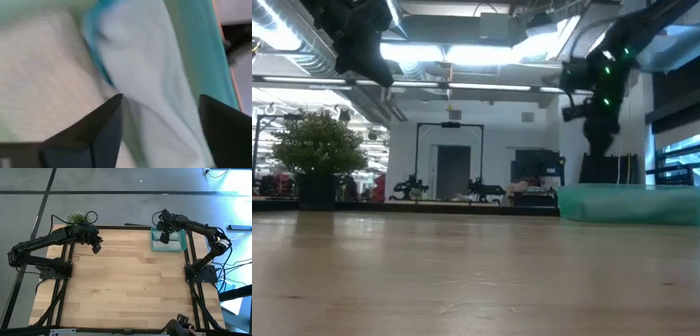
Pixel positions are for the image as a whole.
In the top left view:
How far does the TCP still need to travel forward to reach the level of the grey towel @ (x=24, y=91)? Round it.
Approximately 3 centimetres.
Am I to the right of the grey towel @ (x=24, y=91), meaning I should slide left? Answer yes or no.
yes
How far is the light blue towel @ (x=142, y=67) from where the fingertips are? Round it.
5 centimetres, roughly.
